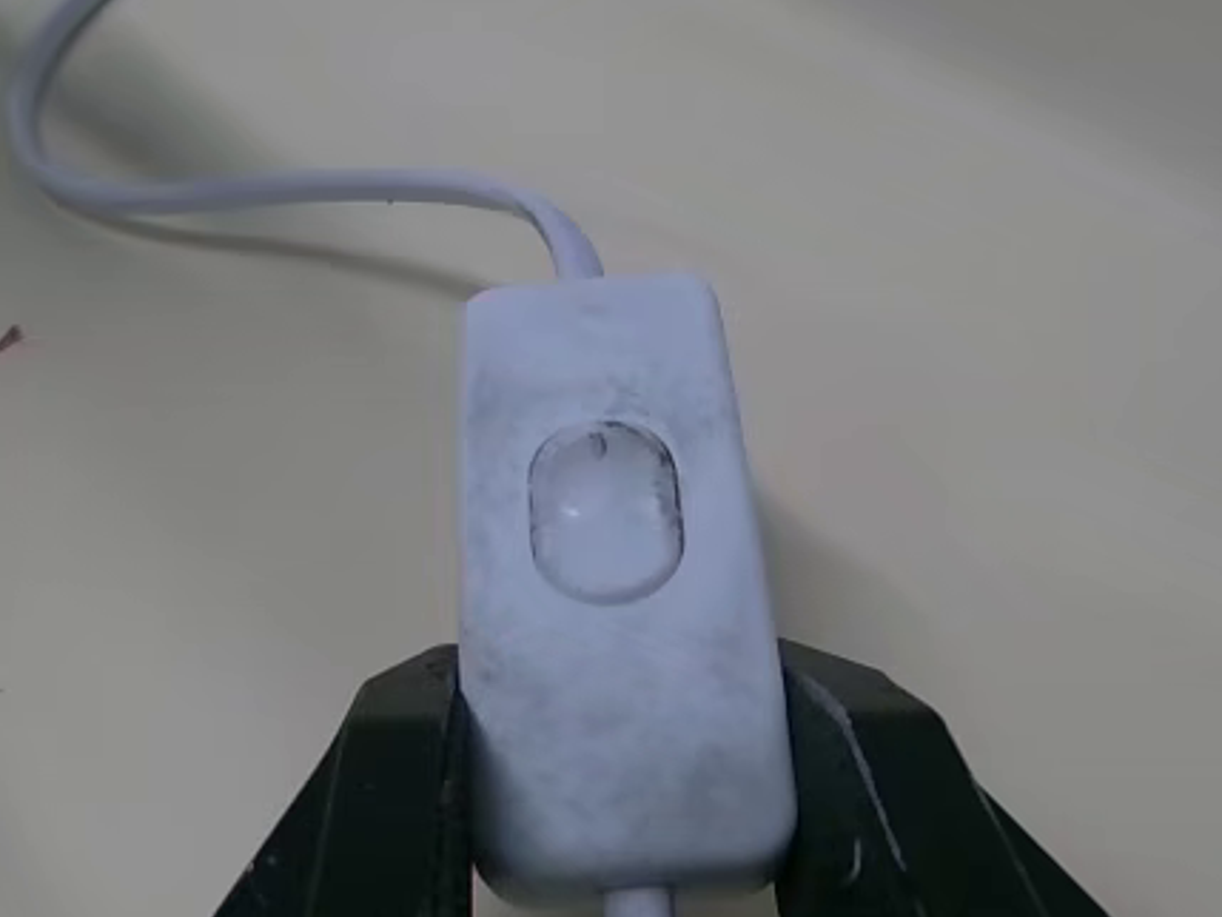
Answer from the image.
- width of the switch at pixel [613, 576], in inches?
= 0.5
